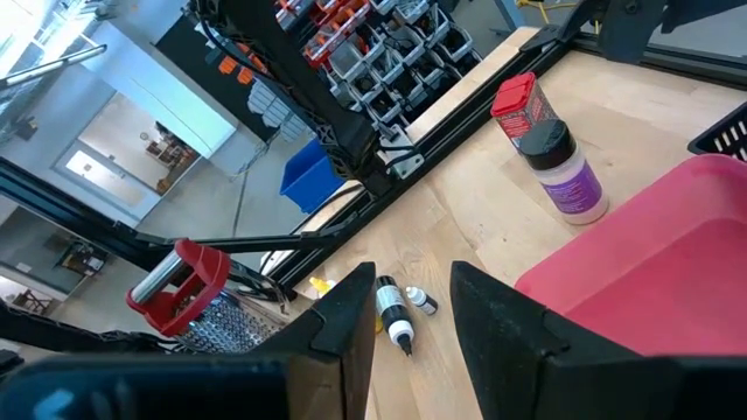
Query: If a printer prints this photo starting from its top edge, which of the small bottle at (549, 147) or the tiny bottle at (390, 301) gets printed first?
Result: the small bottle
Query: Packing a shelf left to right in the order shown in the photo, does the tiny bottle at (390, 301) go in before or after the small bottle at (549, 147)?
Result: before
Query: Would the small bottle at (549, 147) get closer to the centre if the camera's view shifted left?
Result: no
